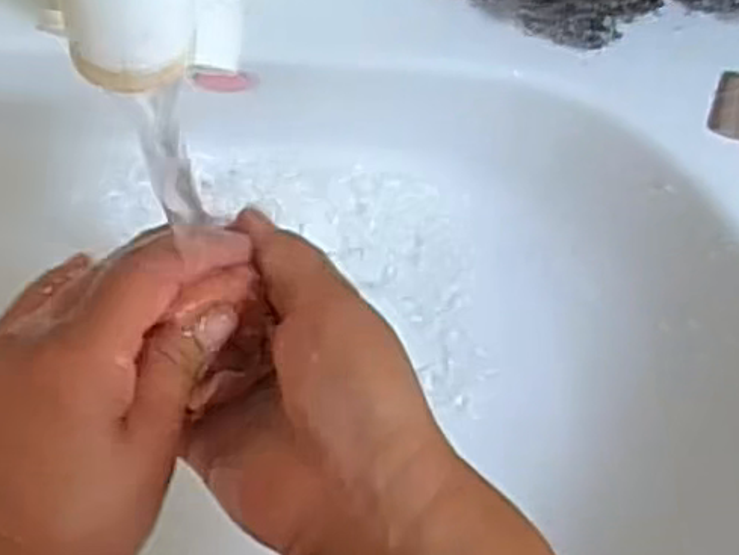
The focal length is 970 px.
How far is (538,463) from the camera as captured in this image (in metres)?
0.52

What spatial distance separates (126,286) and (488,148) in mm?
285

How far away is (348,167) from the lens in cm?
55.7

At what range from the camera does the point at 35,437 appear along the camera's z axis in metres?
0.27

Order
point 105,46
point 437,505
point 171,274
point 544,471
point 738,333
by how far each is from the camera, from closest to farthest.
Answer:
point 105,46 < point 437,505 < point 171,274 < point 738,333 < point 544,471

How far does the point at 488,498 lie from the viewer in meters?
0.29

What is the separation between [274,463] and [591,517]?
0.25 meters

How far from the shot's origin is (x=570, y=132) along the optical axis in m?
0.51

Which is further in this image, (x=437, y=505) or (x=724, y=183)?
(x=724, y=183)

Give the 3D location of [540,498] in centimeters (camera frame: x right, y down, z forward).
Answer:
(8.9, 11.5, 51.6)

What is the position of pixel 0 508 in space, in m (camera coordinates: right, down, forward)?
(-0.103, 0.064, 0.270)

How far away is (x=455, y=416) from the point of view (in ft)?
1.78

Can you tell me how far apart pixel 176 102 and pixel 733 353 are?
320 millimetres

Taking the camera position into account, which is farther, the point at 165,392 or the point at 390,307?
the point at 390,307

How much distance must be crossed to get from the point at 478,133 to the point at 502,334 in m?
0.11

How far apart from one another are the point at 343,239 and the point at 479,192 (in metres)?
0.08

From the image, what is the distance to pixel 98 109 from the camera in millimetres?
517

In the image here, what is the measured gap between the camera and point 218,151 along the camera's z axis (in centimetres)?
55.1

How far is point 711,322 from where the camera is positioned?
1.560ft

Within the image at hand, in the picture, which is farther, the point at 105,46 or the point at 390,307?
the point at 390,307

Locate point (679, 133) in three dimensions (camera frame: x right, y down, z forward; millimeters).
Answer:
(150, -70, 474)

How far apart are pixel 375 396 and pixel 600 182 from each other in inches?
10.17

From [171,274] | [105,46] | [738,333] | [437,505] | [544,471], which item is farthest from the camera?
[544,471]
